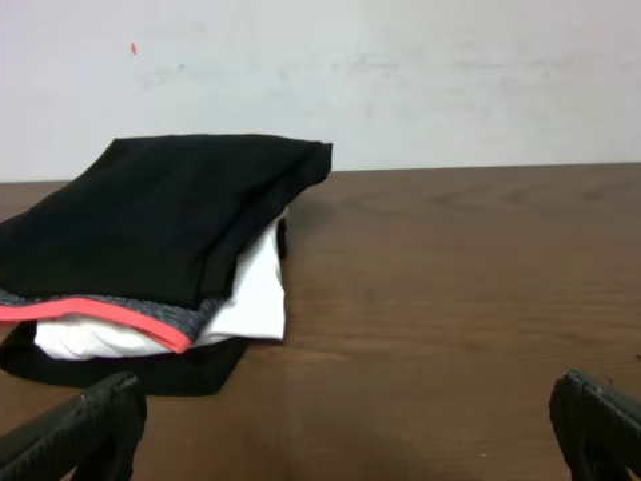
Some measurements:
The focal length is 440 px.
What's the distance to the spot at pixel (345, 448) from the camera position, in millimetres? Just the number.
260
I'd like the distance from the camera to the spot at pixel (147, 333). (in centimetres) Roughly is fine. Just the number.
27
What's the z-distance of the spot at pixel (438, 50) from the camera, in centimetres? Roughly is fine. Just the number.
54
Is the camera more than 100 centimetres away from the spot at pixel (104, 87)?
nope
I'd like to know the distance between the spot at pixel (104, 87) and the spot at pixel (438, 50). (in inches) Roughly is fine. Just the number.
17
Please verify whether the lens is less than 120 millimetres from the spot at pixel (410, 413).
nope
